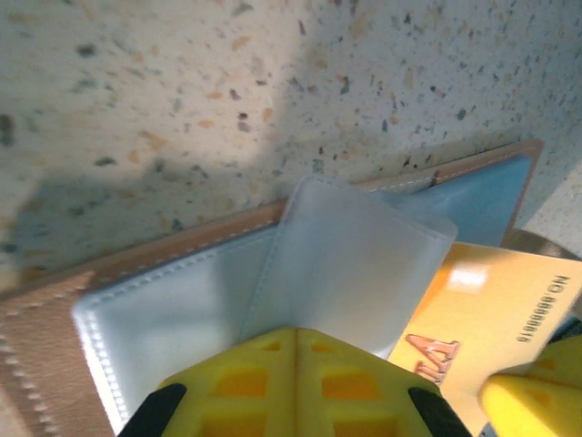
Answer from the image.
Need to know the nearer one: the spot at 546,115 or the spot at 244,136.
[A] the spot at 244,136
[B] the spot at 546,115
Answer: A
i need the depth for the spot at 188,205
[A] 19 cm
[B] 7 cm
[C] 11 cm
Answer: B
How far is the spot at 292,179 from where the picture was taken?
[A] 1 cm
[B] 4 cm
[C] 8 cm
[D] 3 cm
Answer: C
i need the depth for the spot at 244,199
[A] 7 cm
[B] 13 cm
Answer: A
